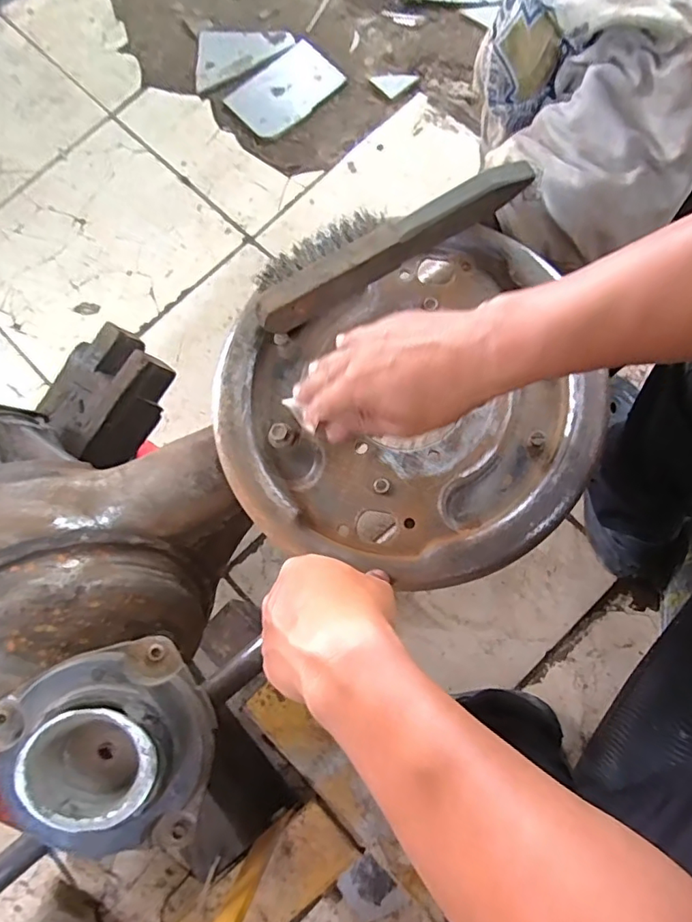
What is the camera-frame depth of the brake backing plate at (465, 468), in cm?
41.6
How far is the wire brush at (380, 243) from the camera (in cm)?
42.7
